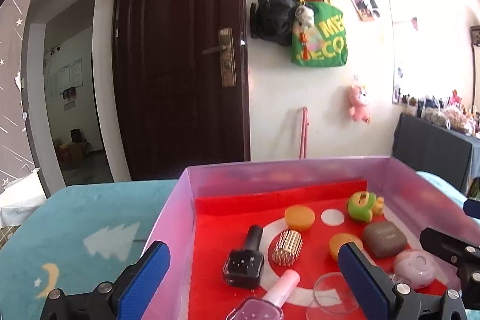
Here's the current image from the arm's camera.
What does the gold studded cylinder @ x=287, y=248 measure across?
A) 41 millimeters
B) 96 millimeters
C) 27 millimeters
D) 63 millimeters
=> C) 27 millimeters
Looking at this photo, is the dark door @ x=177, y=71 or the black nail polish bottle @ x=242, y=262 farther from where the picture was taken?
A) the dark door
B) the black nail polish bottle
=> A) the dark door
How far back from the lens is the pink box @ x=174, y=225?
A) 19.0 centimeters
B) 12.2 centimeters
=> A) 19.0 centimeters
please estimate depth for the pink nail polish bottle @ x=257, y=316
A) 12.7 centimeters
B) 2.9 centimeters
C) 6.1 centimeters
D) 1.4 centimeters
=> A) 12.7 centimeters
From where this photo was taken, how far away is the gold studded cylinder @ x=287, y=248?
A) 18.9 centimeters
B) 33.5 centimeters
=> A) 18.9 centimeters
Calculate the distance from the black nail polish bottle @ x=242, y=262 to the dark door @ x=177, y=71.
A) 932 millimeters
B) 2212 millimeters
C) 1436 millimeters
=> A) 932 millimeters
